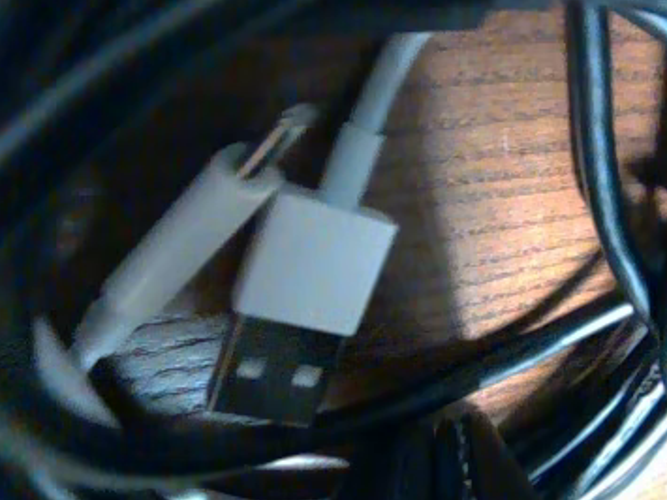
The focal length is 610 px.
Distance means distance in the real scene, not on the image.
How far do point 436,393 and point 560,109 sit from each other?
4.2cm

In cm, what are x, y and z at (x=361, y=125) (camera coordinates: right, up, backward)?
(0.3, 1.3, -6.3)

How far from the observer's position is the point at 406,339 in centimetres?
8.4

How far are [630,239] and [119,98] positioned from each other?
0.211ft

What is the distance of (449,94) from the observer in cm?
6.6

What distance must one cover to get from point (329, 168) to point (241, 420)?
33 mm

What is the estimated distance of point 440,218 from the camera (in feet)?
0.247

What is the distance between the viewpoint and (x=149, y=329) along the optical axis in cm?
6.7

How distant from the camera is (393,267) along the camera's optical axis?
0.251 feet

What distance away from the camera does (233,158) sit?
6.0 cm

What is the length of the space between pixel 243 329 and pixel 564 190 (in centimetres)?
4.5

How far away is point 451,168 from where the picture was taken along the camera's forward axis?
0.072 m

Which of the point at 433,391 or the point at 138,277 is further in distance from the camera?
the point at 433,391

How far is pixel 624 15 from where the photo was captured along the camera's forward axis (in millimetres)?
61

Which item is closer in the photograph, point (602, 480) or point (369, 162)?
point (369, 162)

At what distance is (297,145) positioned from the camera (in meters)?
0.062

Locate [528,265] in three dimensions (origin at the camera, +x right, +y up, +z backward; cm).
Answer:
(2.8, -0.2, -8.4)

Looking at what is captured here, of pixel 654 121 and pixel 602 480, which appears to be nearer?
pixel 654 121

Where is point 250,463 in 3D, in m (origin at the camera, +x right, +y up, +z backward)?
(-0.009, -0.025, -0.076)
